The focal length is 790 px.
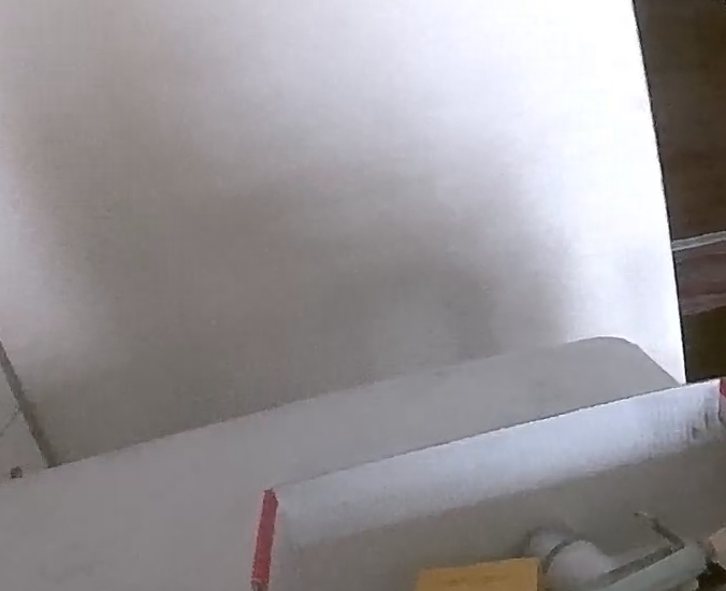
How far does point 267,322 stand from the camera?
1.328m

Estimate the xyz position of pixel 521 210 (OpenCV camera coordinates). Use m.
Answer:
(0.255, -0.144, 1.304)

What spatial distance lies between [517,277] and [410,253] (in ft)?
0.606

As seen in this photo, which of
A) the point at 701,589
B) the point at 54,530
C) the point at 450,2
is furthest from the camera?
the point at 450,2

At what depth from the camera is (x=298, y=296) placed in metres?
1.318

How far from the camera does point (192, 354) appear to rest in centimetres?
133.3

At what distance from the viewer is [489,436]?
0.405m

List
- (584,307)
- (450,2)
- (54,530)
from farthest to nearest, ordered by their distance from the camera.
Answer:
(584,307) → (450,2) → (54,530)

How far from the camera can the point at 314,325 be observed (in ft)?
4.378

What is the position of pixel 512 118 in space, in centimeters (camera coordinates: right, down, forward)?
(23.2, -28.8, 125.8)

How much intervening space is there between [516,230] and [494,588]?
0.994 metres

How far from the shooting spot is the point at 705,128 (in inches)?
107.42

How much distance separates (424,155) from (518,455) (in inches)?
35.97

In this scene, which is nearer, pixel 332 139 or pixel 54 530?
pixel 54 530

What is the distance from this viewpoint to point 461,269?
1324 mm

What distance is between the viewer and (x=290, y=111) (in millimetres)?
1230

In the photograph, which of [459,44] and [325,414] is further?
[459,44]

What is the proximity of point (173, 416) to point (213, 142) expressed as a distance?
47.2 centimetres

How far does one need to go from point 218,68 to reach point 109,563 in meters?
0.832

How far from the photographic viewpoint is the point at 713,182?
2782mm

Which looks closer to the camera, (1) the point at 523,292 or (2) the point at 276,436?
(2) the point at 276,436

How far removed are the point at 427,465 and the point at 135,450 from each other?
41.9 centimetres

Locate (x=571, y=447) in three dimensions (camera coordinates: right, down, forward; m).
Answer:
(0.109, 0.078, 0.407)
